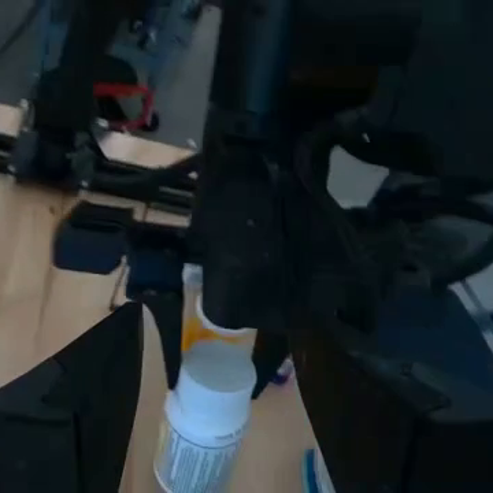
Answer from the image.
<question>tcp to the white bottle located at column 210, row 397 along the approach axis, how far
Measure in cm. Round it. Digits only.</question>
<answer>10</answer>
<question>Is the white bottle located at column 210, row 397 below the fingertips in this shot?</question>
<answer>yes</answer>
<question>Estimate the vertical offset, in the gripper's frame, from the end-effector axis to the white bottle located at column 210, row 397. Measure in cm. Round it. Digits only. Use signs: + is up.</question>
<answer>-10</answer>
